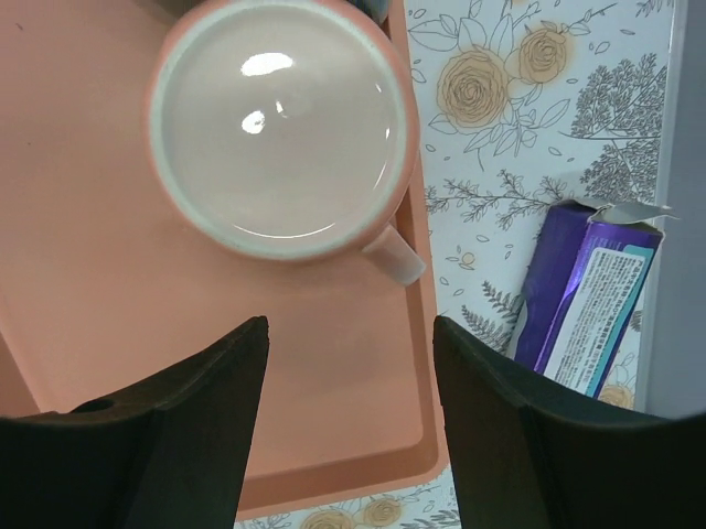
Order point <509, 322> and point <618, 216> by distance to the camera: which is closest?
point <618, 216>
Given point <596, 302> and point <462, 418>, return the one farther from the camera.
point <596, 302>
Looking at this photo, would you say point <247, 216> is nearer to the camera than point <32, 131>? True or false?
true
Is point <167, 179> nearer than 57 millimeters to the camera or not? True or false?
false
